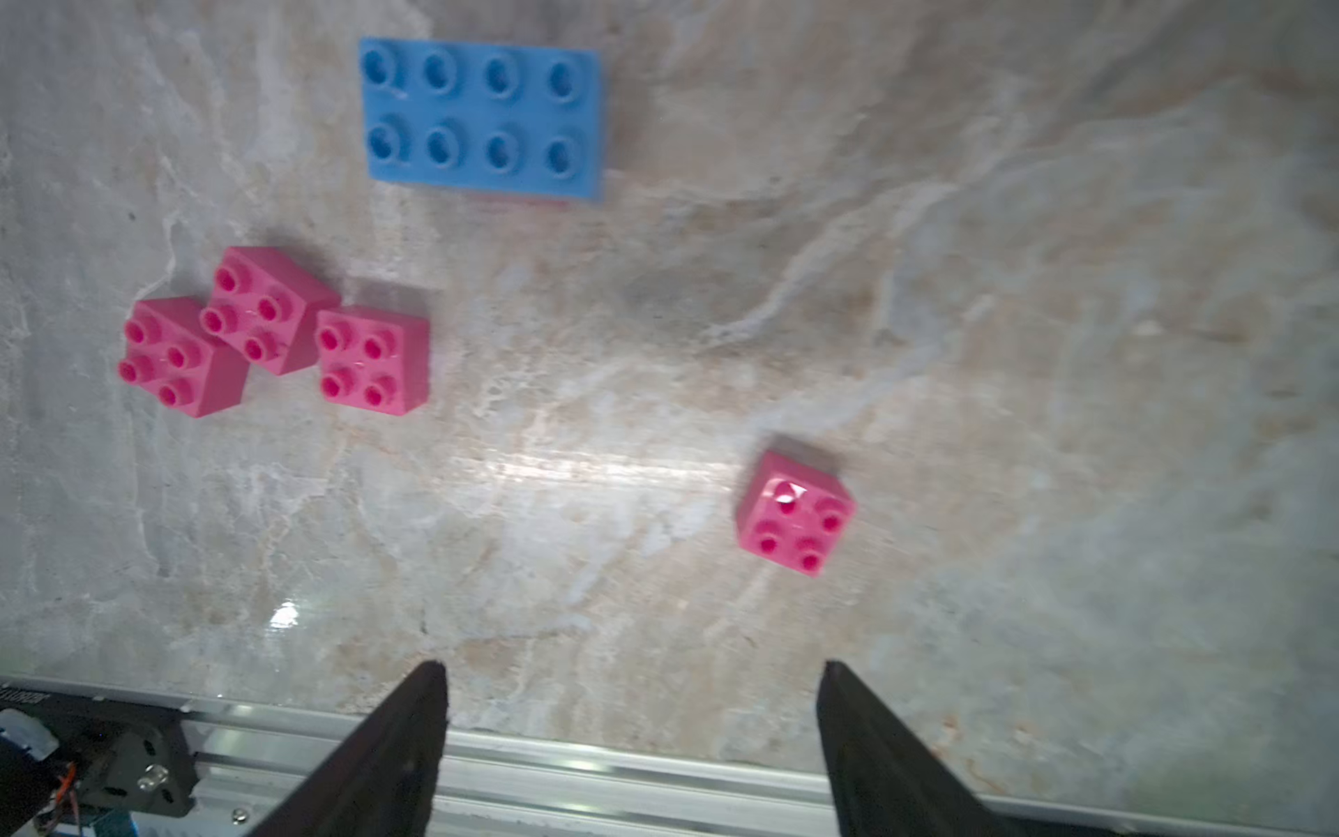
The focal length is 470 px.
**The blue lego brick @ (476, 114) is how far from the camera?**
Roughly 12.4 centimetres.

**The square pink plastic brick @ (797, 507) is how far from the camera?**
Roughly 16.4 centimetres.

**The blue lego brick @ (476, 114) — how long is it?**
Roughly 6.5 centimetres.

